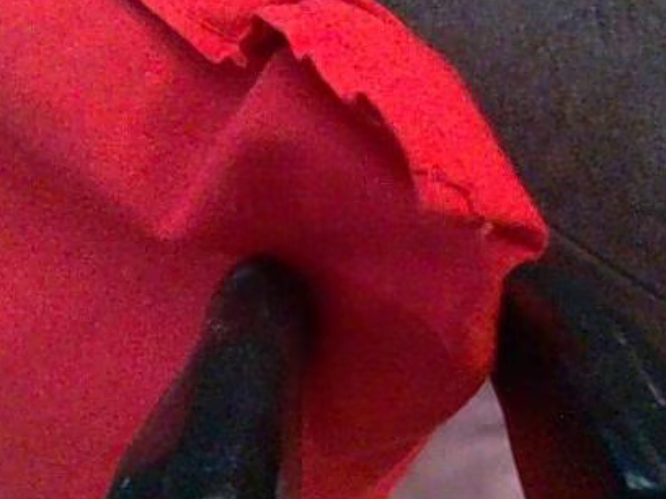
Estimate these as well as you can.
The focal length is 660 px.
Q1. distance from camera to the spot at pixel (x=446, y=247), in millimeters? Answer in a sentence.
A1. From where the picture was taken, the spot at pixel (x=446, y=247) is about 73 mm away.

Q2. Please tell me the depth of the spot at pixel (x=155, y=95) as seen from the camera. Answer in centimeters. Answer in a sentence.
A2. From the viewpoint of this photo, the spot at pixel (x=155, y=95) is 10.0 cm away.

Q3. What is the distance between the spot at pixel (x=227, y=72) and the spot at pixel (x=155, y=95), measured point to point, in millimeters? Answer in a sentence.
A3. Taking depth into account, the spot at pixel (x=227, y=72) and the spot at pixel (x=155, y=95) are 16 mm apart.

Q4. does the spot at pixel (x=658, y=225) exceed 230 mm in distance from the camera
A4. No.

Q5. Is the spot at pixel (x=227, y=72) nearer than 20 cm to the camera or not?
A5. Yes.

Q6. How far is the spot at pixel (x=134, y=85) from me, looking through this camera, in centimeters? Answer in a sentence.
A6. The spot at pixel (x=134, y=85) lies at roughly 10.2 cm from the camera.

